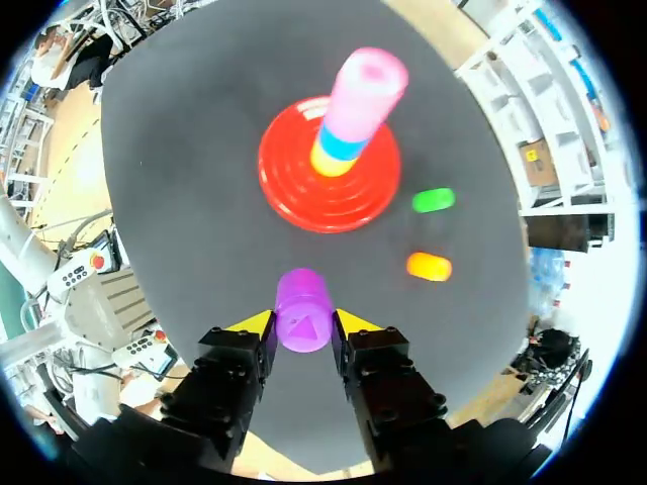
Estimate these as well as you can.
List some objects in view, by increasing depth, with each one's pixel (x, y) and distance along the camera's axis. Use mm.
1. pink cylinder: [370, 82], 86 mm
2. yellow cylinder: [430, 267], 227 mm
3. green cylinder: [430, 200], 230 mm
4. red round plate: [309, 200], 232 mm

